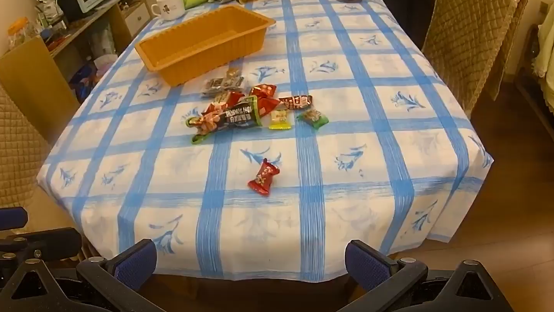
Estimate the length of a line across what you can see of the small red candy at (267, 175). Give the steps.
Physical size ≈ 3.9 cm
Opposite edges: (256, 191), (274, 165)
Apparent size = √((274 - 256)² + (191 - 165)²) = 32 px
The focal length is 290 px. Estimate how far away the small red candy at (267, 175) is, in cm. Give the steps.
Distance from the camera = focal length × physical size / apparent size = 290 × 3.9 / 32 = 35.3 cm
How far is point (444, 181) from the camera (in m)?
0.328
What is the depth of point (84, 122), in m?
0.548
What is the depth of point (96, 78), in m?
1.239
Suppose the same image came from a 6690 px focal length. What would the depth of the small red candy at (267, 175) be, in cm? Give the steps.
Distance from the camera = focal length × physical size / apparent size = 6690 × 3.9 / 32 = 815.3 cm
